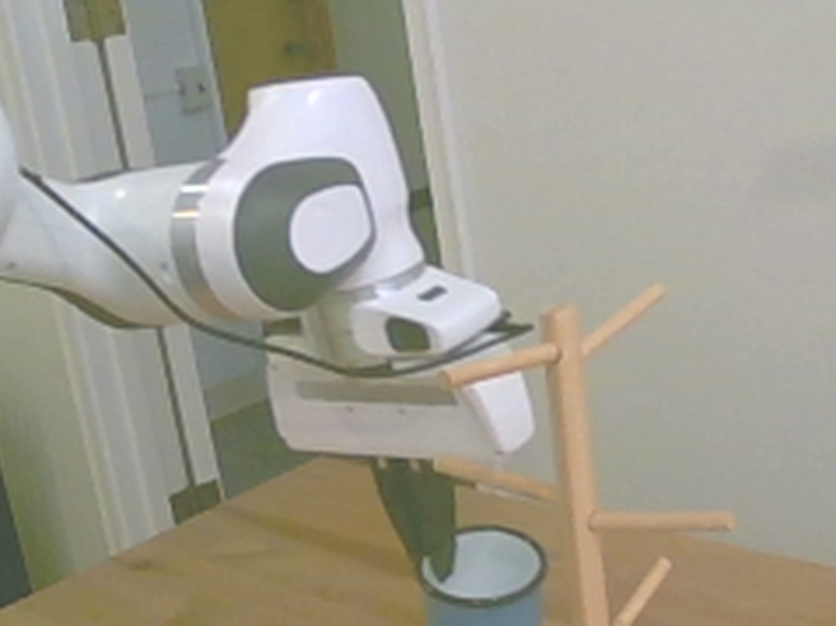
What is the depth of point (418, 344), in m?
0.836
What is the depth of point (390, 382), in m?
0.887
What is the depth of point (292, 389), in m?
0.940
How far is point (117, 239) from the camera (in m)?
0.791
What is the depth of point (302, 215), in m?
0.763
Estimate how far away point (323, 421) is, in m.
0.933
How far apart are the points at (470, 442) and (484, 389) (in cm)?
4.4
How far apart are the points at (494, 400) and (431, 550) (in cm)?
14.7
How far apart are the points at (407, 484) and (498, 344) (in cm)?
12.9
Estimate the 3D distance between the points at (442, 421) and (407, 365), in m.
0.044
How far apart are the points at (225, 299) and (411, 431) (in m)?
0.173
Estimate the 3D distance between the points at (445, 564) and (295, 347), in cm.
17.9
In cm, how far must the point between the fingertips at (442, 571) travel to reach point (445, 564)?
1.3
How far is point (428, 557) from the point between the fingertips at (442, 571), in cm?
2.1
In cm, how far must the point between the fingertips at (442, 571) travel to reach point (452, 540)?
2.6
